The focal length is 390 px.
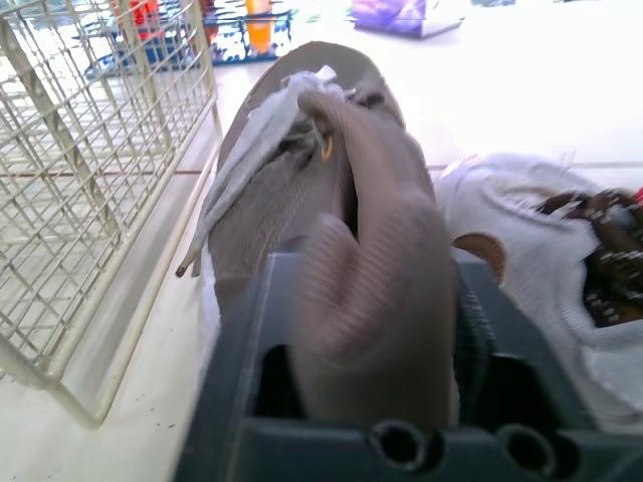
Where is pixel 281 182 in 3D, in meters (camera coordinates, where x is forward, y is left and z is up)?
(0.123, 0.012, 0.018)

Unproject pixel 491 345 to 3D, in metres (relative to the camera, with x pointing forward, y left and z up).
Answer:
(0.064, -0.028, -0.017)

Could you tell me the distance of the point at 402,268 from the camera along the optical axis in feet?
0.232

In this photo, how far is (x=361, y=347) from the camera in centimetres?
6.4

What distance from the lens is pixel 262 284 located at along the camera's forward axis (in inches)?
2.88

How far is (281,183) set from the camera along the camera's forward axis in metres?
0.123

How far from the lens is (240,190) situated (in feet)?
0.430

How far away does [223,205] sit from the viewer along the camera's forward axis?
5.20 inches

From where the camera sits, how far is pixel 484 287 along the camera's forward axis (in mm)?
75

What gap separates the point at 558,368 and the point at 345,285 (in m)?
0.037

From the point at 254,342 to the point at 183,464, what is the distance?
0.064ft

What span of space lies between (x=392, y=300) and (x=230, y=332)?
0.093ft

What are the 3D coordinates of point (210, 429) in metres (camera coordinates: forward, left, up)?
(0.057, 0.016, -0.028)

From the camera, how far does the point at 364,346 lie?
6.5 centimetres

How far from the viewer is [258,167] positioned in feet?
0.428

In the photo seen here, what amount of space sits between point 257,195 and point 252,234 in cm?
1.4
